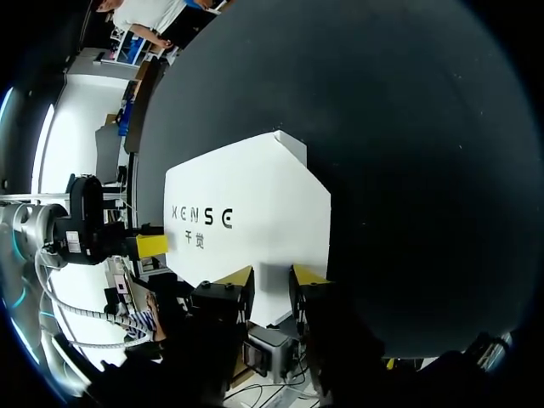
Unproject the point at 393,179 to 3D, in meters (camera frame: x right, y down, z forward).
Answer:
(0.080, -0.016, 0.099)

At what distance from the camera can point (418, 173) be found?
0.088 m

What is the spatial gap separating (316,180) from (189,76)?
0.416 m

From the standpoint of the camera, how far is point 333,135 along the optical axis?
0.125m

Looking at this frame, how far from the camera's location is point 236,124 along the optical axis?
19.2 cm

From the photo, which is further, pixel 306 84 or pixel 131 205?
pixel 131 205

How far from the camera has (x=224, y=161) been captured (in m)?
0.139

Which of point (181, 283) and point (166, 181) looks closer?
point (166, 181)

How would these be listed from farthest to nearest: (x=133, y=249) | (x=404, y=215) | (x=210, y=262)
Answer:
(x=133, y=249), (x=210, y=262), (x=404, y=215)

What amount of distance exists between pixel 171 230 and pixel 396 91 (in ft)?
0.944

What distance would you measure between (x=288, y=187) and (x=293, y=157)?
0.020m

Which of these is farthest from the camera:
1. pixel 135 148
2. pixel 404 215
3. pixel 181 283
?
pixel 181 283

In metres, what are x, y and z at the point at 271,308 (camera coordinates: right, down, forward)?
(-0.002, 0.073, 0.111)

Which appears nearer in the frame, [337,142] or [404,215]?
[404,215]

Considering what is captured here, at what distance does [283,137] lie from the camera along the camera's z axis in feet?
0.384

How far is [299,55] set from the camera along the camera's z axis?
139mm

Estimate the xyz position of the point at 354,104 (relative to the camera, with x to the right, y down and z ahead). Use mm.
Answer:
(62, -77, 113)

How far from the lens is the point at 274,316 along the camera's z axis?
0.109 m

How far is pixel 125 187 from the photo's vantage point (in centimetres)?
102.1

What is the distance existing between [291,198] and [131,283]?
2.786 meters

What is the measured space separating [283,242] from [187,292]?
75.10 inches

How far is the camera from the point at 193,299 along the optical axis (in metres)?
0.068

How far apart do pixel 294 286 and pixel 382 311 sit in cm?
7.7
